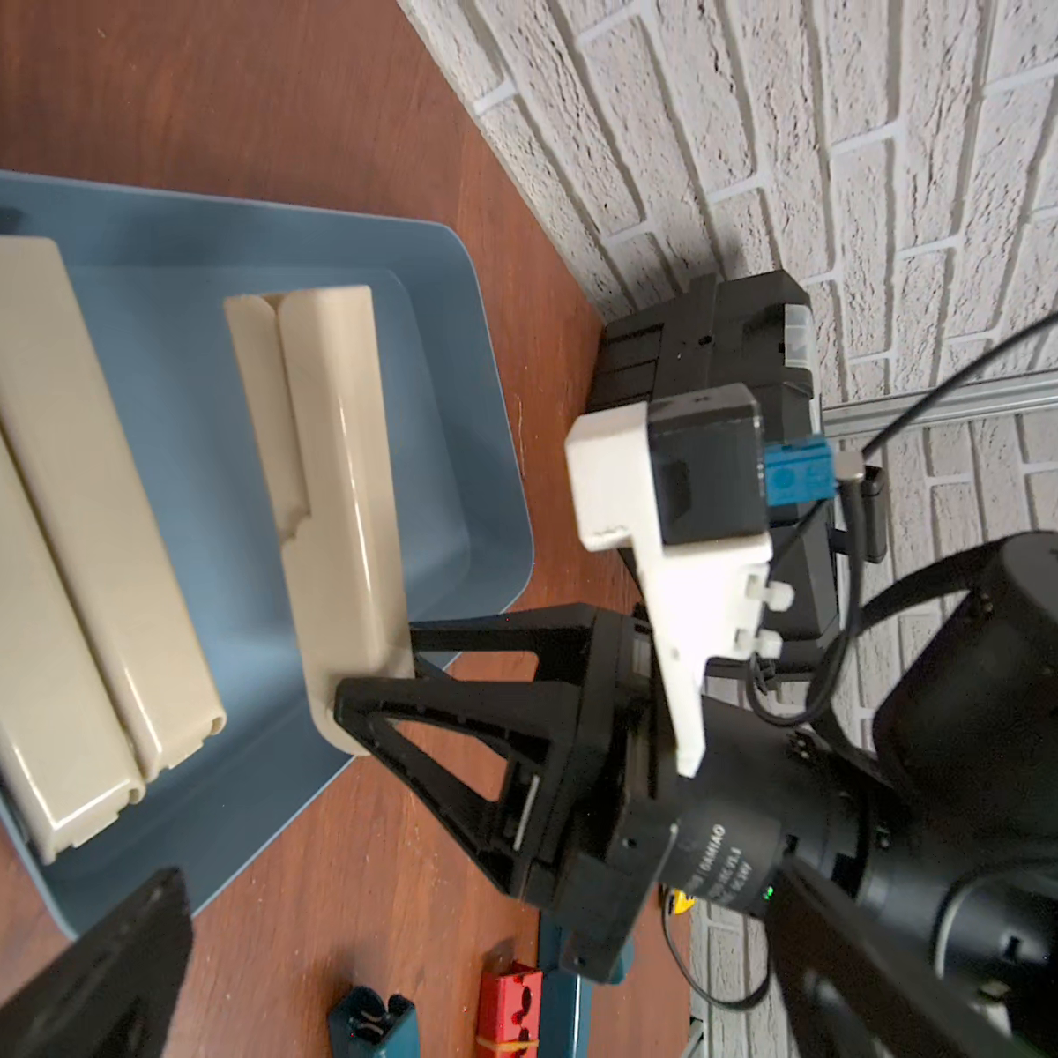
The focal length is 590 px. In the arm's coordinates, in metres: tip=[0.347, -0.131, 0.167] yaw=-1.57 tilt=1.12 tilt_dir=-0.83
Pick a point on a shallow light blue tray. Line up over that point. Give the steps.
Shallow light blue tray: at (450, 301)
Where the gripper would land: (106, 789)
Offset right in the picture ≈ 0.155 m
Offset up in the picture ≈ 0.216 m
Picture right, in the arm's axes = (cos(yaw), sin(yaw)) = (cos(-1.57), sin(-1.57)) = (0.001, -1.000)
Picture up, in the arm's axes = (-sin(yaw), cos(yaw)) = (1.000, 0.001)
Move = offset right × picture right + offset up × picture up = 0.155 × (0.001, -1.000) + 0.216 × (1.000, 0.001) = (0.216, -0.155) m
Target = tip + move = (0.347, -0.131) + (0.216, -0.155) = (0.563, -0.286) m
Distance to move = √(0.216² + (-0.155)²) = 0.266 m
Already lined up (within 0.02 m)? 0.266 ≥ 0.02, so no
